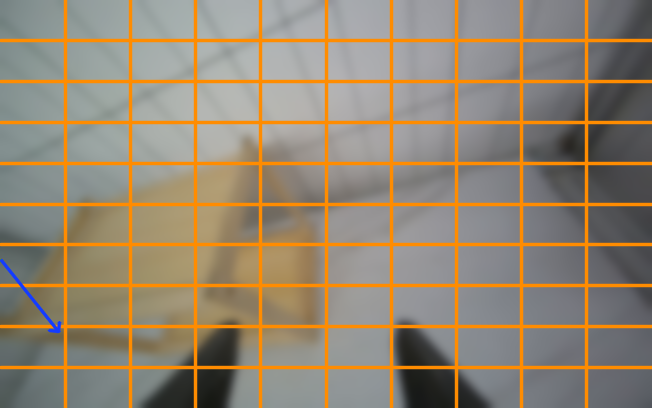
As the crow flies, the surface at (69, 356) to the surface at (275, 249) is 53.6 centimeters.
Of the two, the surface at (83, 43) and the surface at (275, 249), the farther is the surface at (275, 249).
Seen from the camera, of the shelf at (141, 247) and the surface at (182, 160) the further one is the surface at (182, 160).
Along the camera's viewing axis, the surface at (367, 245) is 39.6 centimeters out.
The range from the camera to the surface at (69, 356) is 50.8 centimeters.
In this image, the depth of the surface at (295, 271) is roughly 39.4 centimeters.
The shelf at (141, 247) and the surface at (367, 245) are 32.3 centimeters apart.
